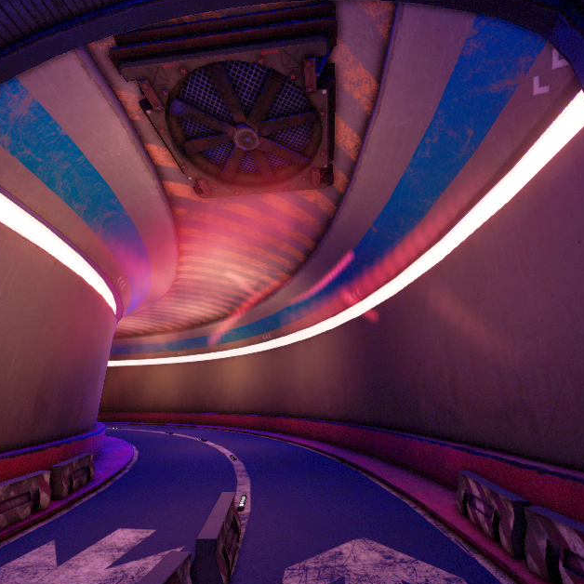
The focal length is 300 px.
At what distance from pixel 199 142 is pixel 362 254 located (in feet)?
31.2

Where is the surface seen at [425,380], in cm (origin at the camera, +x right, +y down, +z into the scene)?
(541, 360, 1208)

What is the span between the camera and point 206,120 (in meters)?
9.37

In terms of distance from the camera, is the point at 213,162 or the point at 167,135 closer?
the point at 167,135

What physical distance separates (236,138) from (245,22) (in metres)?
2.96

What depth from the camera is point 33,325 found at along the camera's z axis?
9895mm

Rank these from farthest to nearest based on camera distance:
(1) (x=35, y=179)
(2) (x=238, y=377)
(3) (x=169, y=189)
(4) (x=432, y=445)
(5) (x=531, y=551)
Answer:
(2) (x=238, y=377), (3) (x=169, y=189), (4) (x=432, y=445), (1) (x=35, y=179), (5) (x=531, y=551)

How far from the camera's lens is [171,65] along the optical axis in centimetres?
765

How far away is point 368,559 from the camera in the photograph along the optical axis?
5560 millimetres

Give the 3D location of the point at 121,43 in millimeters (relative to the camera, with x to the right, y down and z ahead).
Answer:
(-4556, -6643, 7930)

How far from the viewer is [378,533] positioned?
6636 mm

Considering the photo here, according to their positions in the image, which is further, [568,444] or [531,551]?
[568,444]

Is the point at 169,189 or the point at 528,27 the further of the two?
the point at 169,189

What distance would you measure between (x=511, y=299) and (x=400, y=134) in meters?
5.92

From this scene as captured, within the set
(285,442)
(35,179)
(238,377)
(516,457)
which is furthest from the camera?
(238,377)

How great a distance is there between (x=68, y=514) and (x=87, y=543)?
7.73 ft

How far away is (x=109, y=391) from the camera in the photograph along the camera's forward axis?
141 feet

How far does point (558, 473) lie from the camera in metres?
5.93

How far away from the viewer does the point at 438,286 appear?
37.6ft

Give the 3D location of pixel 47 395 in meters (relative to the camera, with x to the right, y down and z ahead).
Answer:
(-8.81, 3.74, 10.72)

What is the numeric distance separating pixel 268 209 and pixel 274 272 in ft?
24.8

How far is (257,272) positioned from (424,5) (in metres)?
17.9

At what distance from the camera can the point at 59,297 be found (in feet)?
36.5
